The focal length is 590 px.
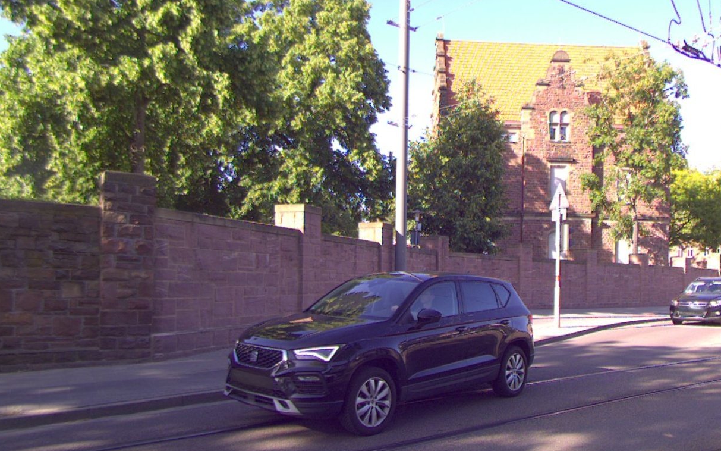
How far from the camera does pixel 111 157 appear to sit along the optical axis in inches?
801

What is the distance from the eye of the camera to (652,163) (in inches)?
1471

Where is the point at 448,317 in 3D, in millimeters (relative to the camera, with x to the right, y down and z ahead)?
(995, 987, 6451)

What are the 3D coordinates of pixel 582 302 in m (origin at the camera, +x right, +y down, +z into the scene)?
(10.37, 3.43, 26.33)

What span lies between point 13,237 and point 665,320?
60.3ft

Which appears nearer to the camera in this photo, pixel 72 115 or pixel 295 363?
pixel 295 363

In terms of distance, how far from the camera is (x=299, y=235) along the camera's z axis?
13.0m

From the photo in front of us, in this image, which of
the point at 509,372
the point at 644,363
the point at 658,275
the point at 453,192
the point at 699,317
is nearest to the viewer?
the point at 509,372

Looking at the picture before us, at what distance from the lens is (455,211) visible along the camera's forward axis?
27.9 meters

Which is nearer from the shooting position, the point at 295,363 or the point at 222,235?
the point at 295,363

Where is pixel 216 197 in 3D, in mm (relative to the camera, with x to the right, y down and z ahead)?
(-9076, -1675, 38508)

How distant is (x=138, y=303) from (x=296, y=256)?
14.0ft

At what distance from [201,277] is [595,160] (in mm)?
39424

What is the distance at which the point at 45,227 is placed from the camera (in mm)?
8756

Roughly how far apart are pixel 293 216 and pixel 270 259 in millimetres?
1320

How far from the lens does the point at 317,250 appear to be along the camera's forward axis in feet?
44.9

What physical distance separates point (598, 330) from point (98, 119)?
1554 centimetres

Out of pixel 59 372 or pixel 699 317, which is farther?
pixel 699 317

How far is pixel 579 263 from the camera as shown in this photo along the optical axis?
26447 millimetres

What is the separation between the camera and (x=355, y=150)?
32.7 meters

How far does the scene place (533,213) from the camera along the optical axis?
42565mm

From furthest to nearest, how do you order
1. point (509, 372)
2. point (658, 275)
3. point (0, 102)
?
point (658, 275) > point (0, 102) > point (509, 372)

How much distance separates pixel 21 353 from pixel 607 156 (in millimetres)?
42606
